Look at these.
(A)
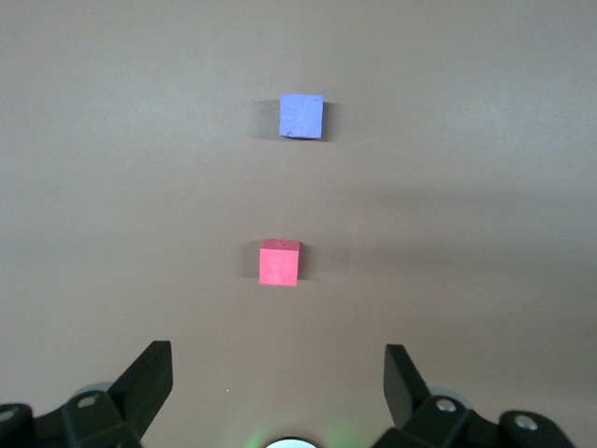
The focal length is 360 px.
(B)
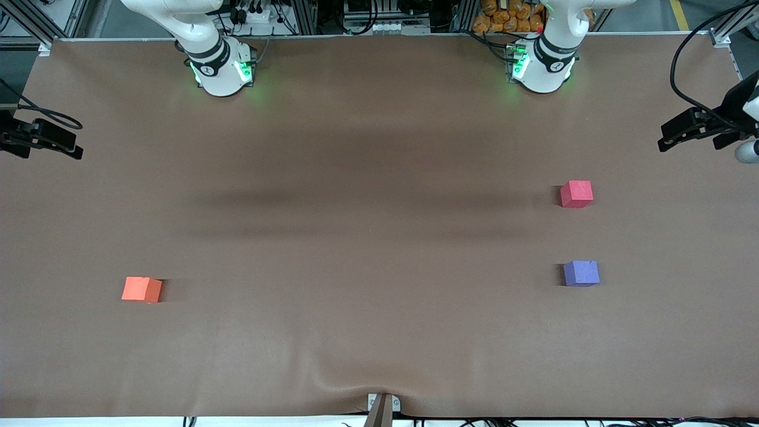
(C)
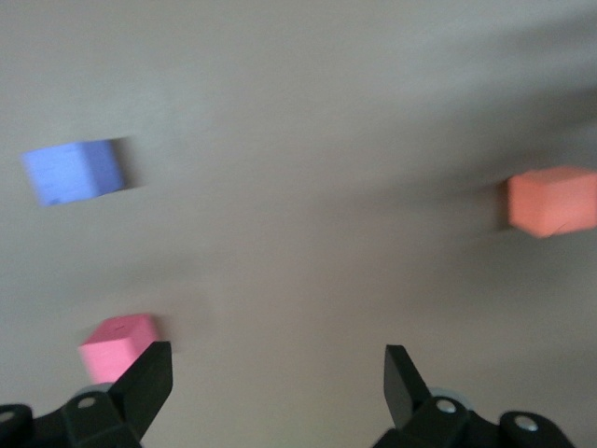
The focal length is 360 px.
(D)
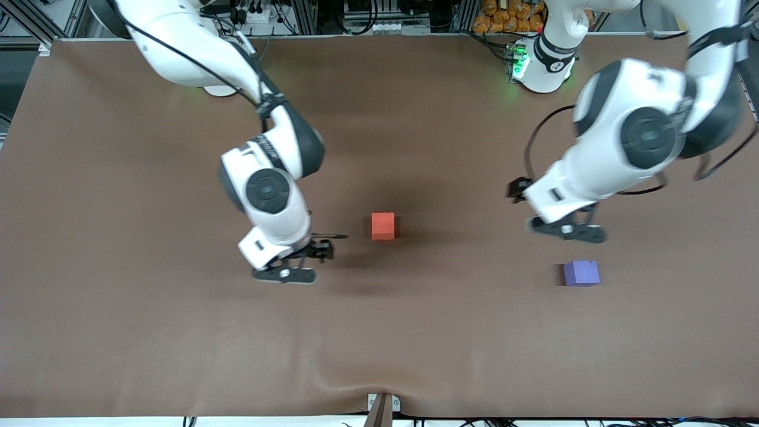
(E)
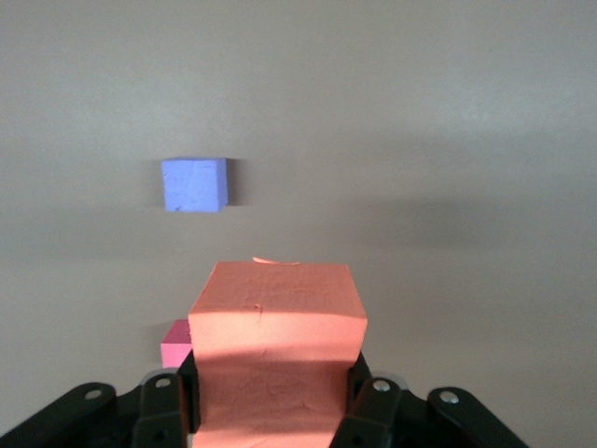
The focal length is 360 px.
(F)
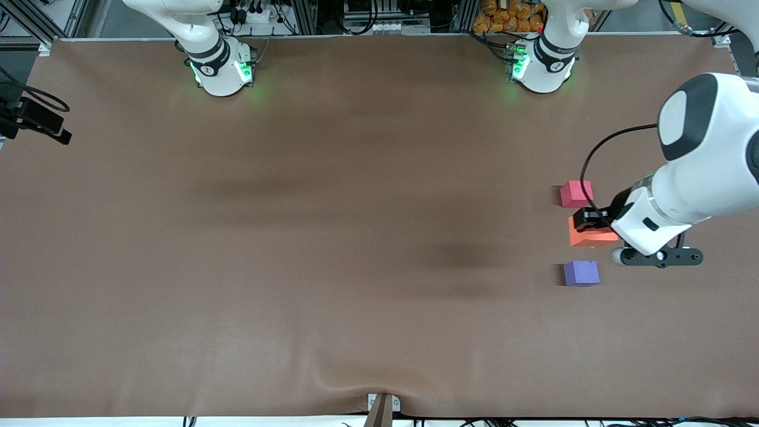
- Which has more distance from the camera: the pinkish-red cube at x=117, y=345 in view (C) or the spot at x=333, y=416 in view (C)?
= spot at x=333, y=416 in view (C)
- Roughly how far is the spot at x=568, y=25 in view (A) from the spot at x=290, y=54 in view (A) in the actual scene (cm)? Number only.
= 41.8
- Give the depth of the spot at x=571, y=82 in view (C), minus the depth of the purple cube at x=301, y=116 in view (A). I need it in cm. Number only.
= -11.6
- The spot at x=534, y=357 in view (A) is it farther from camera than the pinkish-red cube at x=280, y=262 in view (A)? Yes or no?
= yes
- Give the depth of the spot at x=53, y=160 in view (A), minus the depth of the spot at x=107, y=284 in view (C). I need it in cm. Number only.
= 12.2
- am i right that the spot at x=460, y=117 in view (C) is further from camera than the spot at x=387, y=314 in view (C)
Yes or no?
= no
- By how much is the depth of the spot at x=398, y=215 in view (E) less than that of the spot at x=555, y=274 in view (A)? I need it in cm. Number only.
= 14.3
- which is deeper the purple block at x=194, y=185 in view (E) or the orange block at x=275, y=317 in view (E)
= purple block
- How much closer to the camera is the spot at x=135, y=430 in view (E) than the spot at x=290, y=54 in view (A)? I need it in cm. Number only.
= 46.7
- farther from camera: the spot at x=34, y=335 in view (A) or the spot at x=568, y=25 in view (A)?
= spot at x=34, y=335 in view (A)
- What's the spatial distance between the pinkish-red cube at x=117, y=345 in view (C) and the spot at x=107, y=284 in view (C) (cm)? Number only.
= 8.6
